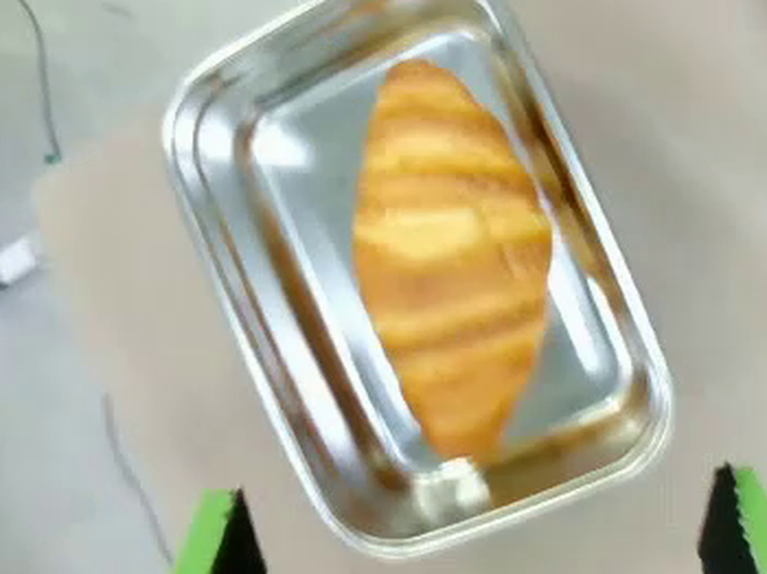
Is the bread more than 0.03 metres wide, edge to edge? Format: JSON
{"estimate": true}
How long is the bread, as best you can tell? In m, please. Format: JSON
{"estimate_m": 0.124}
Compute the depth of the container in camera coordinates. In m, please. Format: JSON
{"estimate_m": 0.284}
